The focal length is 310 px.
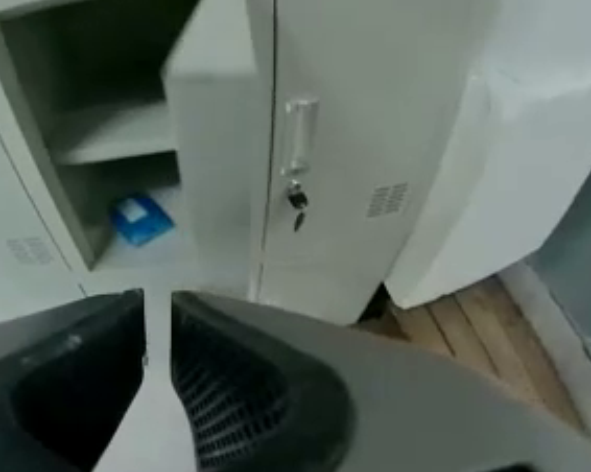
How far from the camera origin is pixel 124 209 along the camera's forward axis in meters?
0.531

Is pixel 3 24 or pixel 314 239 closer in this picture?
pixel 3 24

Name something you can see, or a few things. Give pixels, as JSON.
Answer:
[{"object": "locker door", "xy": [214, 128]}]

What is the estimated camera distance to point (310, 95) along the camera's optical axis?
368 mm

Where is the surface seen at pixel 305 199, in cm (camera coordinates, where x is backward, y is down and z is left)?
(-49.6, -5.4, -1.6)

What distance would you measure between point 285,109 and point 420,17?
0.686ft

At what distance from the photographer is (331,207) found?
1.813 ft

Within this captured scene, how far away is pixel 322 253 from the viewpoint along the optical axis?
66.1 centimetres

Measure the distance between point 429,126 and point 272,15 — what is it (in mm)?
326

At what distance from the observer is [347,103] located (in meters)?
0.401

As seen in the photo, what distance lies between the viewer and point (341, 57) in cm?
34.7

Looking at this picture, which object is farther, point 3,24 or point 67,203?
point 67,203

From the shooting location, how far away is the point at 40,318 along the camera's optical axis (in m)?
0.073

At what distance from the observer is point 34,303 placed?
20.25 inches

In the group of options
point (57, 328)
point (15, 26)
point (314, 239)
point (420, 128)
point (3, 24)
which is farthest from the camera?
point (314, 239)

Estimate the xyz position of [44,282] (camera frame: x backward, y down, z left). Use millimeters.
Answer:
(-470, 119, 435)

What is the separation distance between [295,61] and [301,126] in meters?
0.090

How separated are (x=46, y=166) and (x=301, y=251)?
46.2 centimetres
